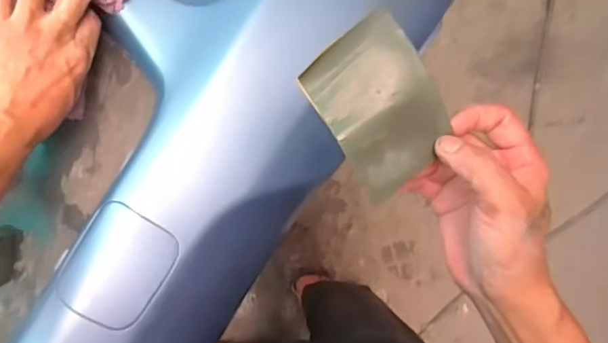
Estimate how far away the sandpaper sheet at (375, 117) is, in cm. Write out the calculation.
Opposite edges: (339, 38), (423, 171)
True size: about 9.9 cm
Apparent size = sqrt((423 - 339)^2 + (171 - 38)^2) = 157 px
Focal length: about 520 px
Depth = focal length * true size / apparent size = 520 * 9.9 / 157 = 32.8 cm
